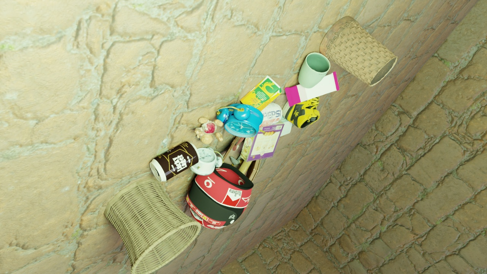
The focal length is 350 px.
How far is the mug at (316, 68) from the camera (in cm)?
117.3
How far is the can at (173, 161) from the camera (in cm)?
99.0
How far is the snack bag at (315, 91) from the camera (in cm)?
123.5
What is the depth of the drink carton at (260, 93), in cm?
106.8
